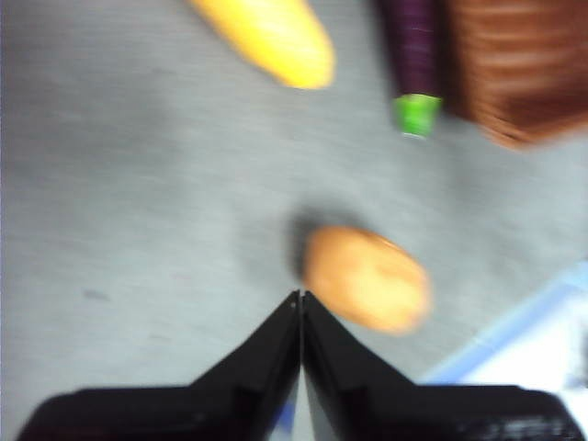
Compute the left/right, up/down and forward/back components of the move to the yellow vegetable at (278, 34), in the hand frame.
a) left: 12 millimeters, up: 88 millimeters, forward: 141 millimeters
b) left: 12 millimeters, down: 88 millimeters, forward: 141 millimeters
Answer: a) left: 12 millimeters, up: 88 millimeters, forward: 141 millimeters
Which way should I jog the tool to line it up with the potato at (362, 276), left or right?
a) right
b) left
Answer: a) right
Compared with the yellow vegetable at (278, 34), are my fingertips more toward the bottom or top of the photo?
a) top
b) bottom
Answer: b) bottom
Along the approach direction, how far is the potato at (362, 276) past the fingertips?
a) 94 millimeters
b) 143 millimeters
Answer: a) 94 millimeters
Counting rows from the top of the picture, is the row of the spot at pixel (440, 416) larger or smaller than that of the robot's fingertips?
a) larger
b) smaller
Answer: a) larger
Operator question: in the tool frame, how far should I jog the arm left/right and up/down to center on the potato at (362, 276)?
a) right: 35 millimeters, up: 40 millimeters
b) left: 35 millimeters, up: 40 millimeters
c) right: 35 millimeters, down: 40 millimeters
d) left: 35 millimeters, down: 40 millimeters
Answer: c) right: 35 millimeters, down: 40 millimeters
